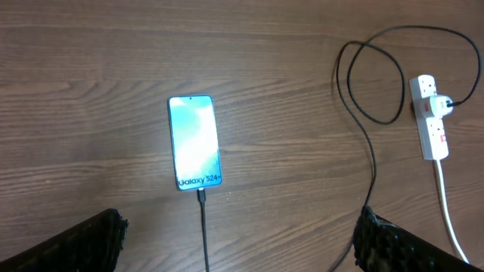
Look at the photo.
How far ahead of the fingertips is the phone at (190, 108), measured along the gripper's pointing direction?
(A) 32.3 centimetres (B) 19.4 centimetres
A
To center the gripper on the phone at (190, 108), go left or right?
(A) left (B) right
A
